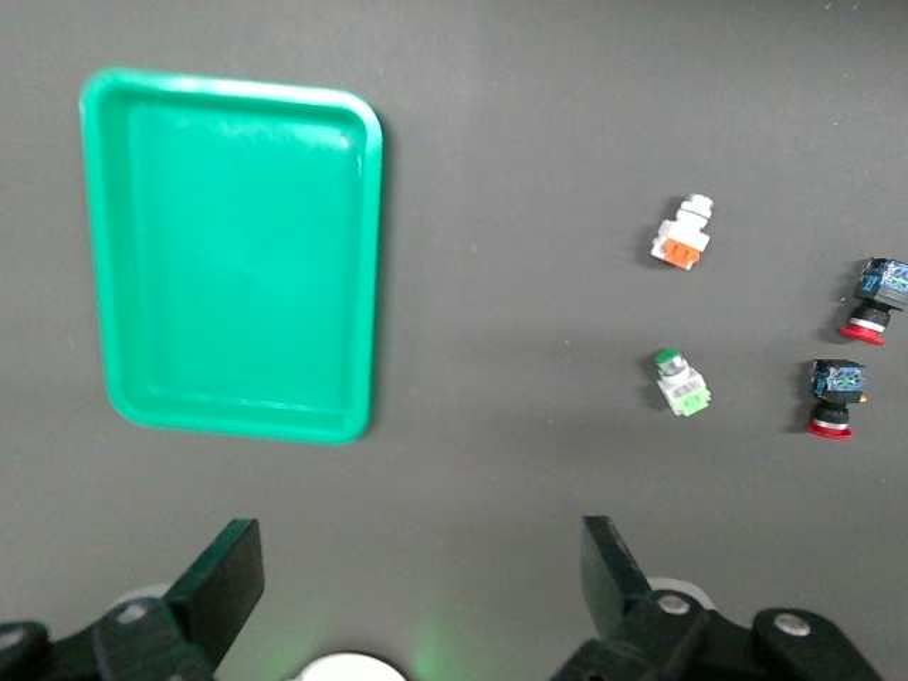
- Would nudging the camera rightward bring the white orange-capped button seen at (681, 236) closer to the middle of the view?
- yes
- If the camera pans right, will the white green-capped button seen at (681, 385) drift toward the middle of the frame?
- yes
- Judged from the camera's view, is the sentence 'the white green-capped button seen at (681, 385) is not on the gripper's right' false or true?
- false
